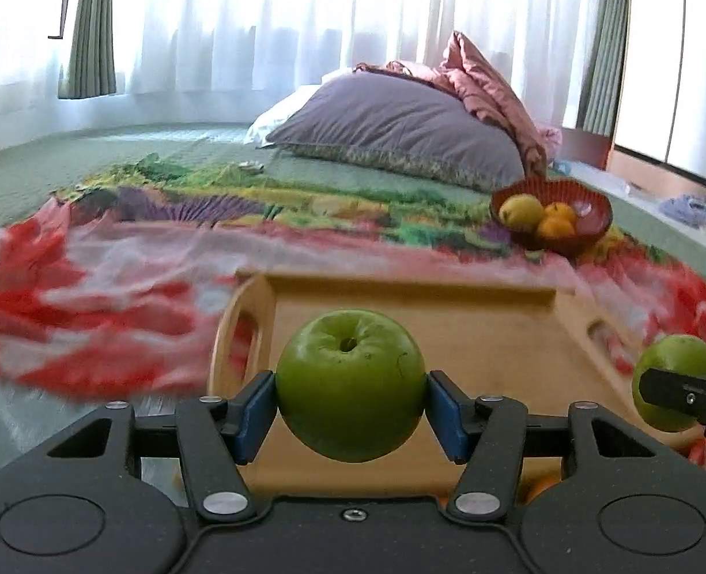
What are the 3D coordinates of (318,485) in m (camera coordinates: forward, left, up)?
(0.209, 0.018, -0.104)

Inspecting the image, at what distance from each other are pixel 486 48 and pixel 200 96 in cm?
121.3

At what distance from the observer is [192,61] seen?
4.839ft

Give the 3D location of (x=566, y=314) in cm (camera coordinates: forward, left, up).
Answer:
(42.0, -22.8, -3.1)

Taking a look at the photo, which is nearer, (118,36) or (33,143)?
(33,143)

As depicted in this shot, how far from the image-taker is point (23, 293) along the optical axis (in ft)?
1.098

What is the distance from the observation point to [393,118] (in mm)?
1012

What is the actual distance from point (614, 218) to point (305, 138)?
2.598ft

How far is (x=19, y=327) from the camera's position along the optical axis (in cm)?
28.7

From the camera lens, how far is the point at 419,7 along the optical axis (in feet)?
4.680

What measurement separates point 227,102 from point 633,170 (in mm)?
1673

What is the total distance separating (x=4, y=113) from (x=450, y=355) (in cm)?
151.0

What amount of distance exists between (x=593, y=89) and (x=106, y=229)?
1920 mm

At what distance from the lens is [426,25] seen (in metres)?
1.457

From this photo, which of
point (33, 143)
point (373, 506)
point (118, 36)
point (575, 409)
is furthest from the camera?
point (118, 36)

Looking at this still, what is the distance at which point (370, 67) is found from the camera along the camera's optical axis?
3.712 ft

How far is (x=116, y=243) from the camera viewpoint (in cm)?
48.2

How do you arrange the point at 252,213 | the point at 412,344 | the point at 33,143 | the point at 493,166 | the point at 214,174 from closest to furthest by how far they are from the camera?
the point at 412,344
the point at 252,213
the point at 214,174
the point at 493,166
the point at 33,143

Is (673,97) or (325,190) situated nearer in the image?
(325,190)

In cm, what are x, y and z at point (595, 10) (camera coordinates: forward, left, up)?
(141.1, -109.8, 123.9)

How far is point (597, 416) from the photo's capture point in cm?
8.4

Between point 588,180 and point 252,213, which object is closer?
point 252,213

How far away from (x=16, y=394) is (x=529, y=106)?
1.923 metres
